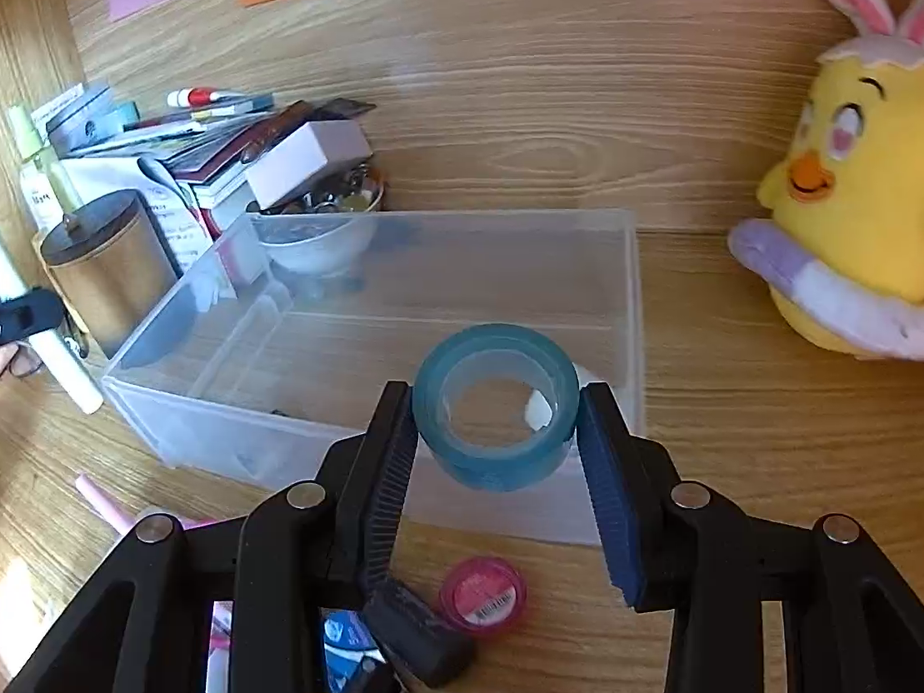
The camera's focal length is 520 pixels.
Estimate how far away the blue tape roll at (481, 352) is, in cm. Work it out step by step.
Physical size ≈ 3.8 cm
Opposite edges: (482, 488), (506, 324)
Size in pixels = √((506 − 482)² + (488 − 324)²) = 166 px
Distance = focal length × physical size / size in pixels = 520 × 3.8 / 166 = 11.9 cm
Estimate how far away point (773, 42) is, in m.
0.28
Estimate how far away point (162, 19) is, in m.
0.36
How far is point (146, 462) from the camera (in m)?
0.25
